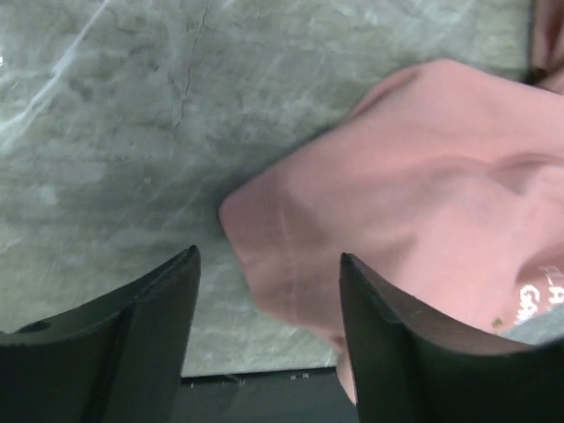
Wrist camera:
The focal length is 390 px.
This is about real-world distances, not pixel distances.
The segment joining the spot at pixel (90, 335) and the spot at pixel (198, 245) has a length of 108 mm.
In camera coordinates, the spot at pixel (103, 227) has a depth of 153 mm.
Along the camera's viewing axis, the spot at pixel (198, 245) is 176 mm out.
The direct distance between the spot at pixel (416, 157) and the spot at pixel (103, 227) works out to 139 mm.
Of the pair the spot at pixel (36, 371) and the spot at pixel (110, 275), the one farther out is the spot at pixel (110, 275).
